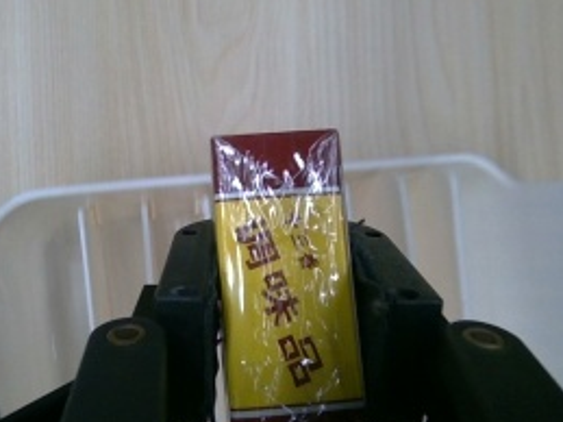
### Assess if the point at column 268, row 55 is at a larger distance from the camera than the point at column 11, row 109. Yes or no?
Yes

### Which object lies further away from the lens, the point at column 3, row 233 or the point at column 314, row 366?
The point at column 3, row 233

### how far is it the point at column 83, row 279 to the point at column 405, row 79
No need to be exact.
~20 centimeters

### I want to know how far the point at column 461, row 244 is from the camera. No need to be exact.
~27 centimeters

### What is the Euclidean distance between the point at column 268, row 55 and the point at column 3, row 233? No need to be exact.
~16 centimeters

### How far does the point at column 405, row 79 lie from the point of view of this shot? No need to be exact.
~28 centimeters

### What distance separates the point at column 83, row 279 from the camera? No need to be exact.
~22 centimeters

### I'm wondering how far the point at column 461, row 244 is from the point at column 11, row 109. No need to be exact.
~24 centimeters

